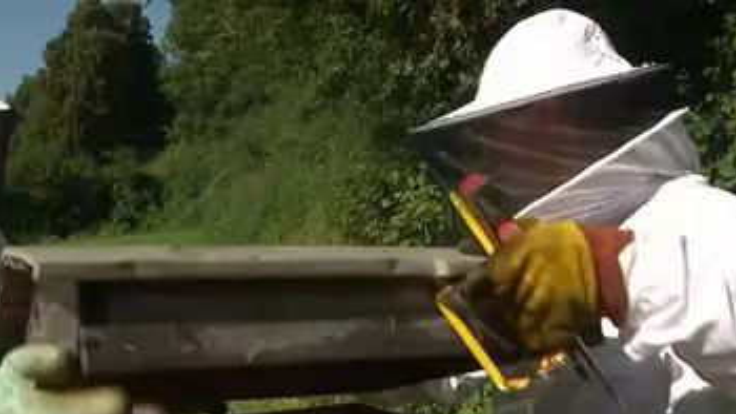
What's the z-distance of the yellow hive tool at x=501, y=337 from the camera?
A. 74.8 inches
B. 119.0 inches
A
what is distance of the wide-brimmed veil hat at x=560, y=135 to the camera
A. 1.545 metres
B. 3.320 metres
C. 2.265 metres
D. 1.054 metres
C
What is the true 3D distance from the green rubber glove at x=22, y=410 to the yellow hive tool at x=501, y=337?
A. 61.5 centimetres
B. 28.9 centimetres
A
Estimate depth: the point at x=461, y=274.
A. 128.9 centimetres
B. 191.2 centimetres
B
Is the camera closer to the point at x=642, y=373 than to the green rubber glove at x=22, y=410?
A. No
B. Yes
A
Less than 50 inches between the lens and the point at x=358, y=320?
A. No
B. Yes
A
